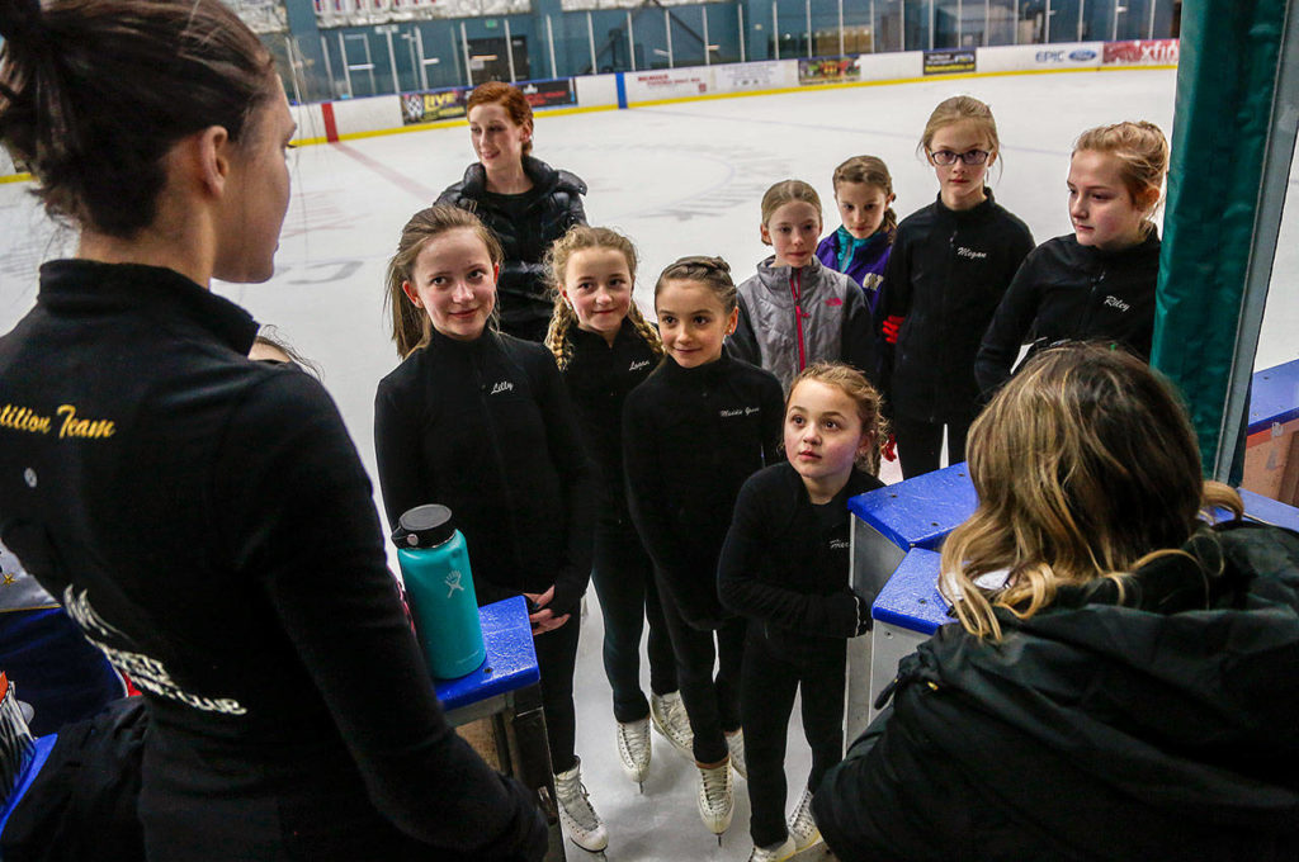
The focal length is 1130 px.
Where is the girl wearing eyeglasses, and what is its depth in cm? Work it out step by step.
Pixel: (945, 288)
Opposite edges: (915, 476), (974, 99)
Span in the image = √((974 - 915)² + (476 - 99)²) = 382 px
Real span ≈ 89.2 cm
Depth = focal length × real span / span in the image = 1130 × 89.2 / 382 = 263.9 cm
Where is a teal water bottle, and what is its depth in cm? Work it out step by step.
Pixel: (440, 591)
Opposite edges: (420, 506), (461, 676)
Span in the image = √((461 - 420)² + (676 - 506)²) = 175 px
Real span ≈ 22.5 cm
Depth = focal length × real span / span in the image = 1130 × 22.5 / 175 = 145.3 cm
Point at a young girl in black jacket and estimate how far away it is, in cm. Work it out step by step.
Pixel: (489, 454)
Opposite edges: (421, 211), (603, 844)
Span in the image = √((603 - 421)² + (844 - 211)²) = 659 px
Real span ≈ 118.8 cm
Depth = focal length × real span / span in the image = 1130 × 118.8 / 659 = 203.7 cm
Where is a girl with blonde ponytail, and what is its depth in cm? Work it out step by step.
Pixel: (619, 557)
Opposite edges: (585, 226), (643, 778)
Span in the image = √((643 - 585)² + (778 - 226)²) = 555 px
Real span ≈ 115.7 cm
Depth = focal length × real span / span in the image = 1130 × 115.7 / 555 = 235.6 cm
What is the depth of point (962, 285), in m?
2.598
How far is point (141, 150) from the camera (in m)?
1.022
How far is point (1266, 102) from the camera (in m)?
1.609
